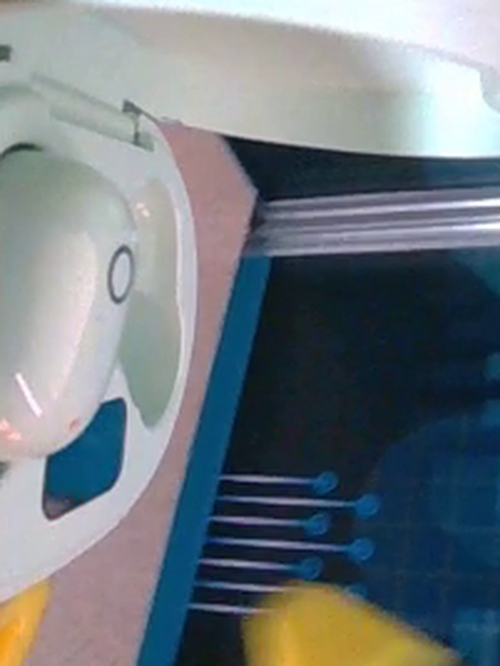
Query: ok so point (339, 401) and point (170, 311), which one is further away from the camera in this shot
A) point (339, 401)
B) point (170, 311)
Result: A)
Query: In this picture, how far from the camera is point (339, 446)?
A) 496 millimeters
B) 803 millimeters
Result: B)
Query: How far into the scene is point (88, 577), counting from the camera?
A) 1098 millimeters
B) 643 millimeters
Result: B)
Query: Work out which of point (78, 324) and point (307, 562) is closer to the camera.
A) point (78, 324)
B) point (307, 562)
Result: A)
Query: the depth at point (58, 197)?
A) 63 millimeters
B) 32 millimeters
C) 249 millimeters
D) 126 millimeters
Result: A)
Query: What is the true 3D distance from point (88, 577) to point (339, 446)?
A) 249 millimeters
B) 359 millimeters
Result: A)
